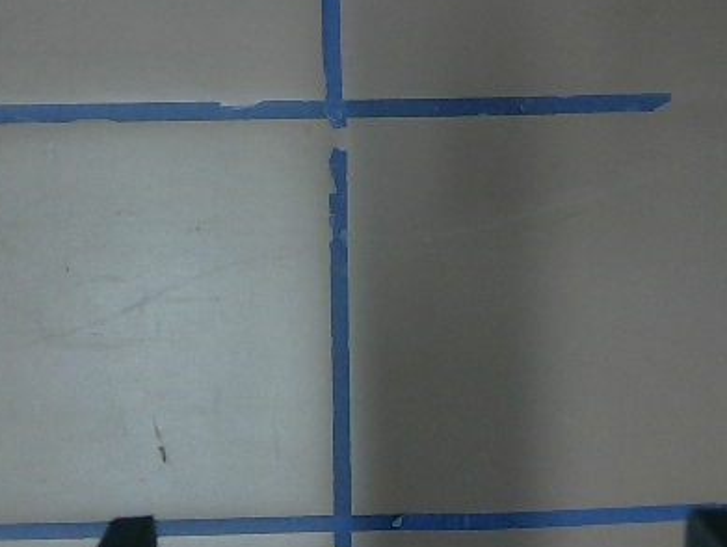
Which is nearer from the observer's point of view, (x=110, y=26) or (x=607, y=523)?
(x=110, y=26)

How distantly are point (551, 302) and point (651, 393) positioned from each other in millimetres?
80

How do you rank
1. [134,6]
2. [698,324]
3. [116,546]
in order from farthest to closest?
1. [698,324]
2. [134,6]
3. [116,546]

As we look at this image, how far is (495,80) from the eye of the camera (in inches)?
18.51

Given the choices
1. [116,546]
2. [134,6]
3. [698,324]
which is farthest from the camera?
[698,324]

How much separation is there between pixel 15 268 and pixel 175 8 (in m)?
0.17

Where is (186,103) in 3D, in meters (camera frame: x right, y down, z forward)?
(-0.097, -0.093, 0.466)

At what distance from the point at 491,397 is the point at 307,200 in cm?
15.5

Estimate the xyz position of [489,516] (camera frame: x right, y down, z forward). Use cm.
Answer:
(7.4, 14.1, 51.5)

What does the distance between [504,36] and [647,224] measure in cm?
13.3

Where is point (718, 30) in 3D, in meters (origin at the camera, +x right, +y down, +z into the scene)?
(0.195, -0.134, 0.470)

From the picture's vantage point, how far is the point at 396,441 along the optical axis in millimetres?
504

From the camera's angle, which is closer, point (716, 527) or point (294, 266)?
point (716, 527)

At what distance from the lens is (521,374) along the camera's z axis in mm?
500

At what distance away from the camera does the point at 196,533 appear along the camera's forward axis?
1.672 ft

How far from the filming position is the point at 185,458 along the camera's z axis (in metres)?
0.50

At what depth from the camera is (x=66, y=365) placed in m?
0.49

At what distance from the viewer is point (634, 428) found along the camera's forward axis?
508 millimetres

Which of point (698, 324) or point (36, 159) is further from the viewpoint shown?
point (698, 324)

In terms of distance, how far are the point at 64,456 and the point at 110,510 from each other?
0.136 ft

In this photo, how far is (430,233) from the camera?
1.587 feet

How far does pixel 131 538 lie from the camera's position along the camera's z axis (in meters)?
0.14

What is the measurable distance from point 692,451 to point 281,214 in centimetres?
27.5
